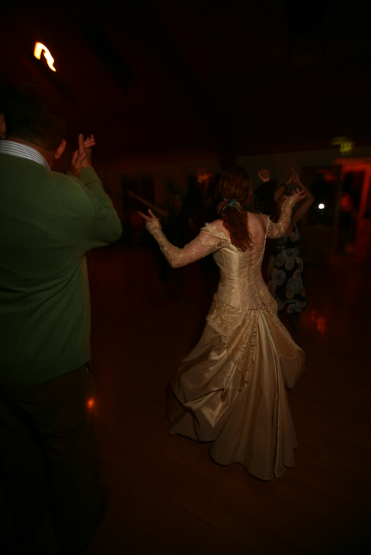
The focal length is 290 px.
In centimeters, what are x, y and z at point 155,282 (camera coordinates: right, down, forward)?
(-62, 10, 584)

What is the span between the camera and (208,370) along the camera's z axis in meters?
1.68

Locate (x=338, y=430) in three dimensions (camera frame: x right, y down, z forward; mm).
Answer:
(1055, 1058, 1968)

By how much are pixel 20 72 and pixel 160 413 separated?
7.25m

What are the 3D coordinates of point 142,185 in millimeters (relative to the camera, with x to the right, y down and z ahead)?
(-1523, -3219, 10016)

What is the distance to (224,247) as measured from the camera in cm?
160

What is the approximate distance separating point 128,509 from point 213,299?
1.22 m

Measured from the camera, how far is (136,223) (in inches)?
417

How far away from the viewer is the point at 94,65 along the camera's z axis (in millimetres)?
5316

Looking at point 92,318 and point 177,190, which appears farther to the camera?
point 177,190

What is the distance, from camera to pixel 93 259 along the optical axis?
8.45 m

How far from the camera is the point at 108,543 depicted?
4.39 feet

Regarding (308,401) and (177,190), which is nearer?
(308,401)

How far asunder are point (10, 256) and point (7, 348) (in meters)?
0.32

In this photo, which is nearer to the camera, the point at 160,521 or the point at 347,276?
the point at 160,521

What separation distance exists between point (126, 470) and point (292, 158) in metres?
7.75

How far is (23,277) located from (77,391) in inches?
19.9

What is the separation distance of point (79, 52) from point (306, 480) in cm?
679

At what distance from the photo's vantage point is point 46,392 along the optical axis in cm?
101

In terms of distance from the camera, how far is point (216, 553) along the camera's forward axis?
1294 millimetres

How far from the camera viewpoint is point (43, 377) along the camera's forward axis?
98 cm

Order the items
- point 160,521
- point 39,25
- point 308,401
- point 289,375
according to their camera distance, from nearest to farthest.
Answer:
1. point 160,521
2. point 289,375
3. point 308,401
4. point 39,25

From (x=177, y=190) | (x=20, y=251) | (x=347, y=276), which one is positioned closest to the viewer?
(x=20, y=251)
